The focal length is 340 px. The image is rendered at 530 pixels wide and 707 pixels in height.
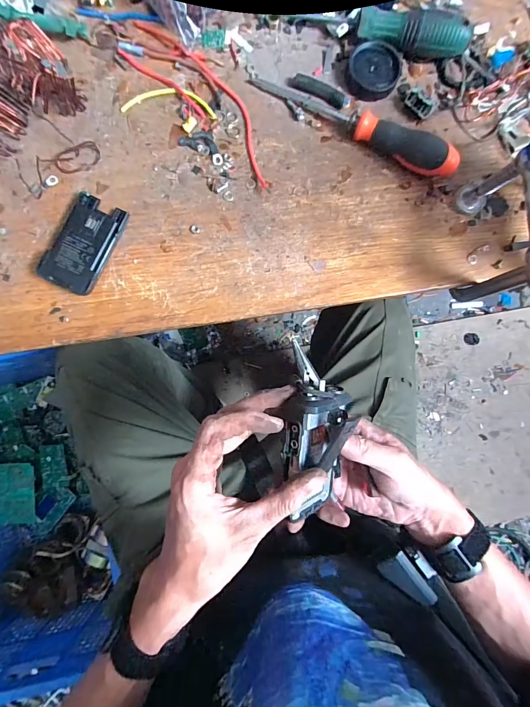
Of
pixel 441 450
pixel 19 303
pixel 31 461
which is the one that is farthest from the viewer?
pixel 441 450

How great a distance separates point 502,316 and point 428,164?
3.191 feet

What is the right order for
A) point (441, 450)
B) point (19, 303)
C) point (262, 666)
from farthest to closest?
point (441, 450) > point (19, 303) > point (262, 666)

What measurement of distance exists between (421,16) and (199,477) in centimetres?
45.1

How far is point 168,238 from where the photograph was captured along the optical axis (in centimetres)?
33.4

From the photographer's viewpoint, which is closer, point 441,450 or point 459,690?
point 459,690

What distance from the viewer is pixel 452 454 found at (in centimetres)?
102.5

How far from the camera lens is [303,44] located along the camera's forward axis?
1.151ft

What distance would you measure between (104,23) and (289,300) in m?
0.339

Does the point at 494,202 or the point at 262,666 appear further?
the point at 494,202

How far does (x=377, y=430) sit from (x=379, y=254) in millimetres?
172

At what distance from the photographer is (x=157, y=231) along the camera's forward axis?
1.094 feet

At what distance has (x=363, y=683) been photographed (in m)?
0.231

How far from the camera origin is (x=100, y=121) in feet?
1.111

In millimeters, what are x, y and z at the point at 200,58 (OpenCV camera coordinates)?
(-64, -291, 336)

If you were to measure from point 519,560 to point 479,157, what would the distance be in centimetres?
120.2

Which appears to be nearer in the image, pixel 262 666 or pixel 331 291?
pixel 262 666

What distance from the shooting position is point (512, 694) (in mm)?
257

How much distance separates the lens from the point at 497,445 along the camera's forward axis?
1.027m

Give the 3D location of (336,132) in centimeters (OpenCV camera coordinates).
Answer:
(7.3, -22.5, 34.6)

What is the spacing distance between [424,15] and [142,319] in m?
0.393

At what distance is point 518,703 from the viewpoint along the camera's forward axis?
0.822 feet

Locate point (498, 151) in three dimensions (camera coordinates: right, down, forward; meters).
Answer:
(0.239, -0.207, 0.349)
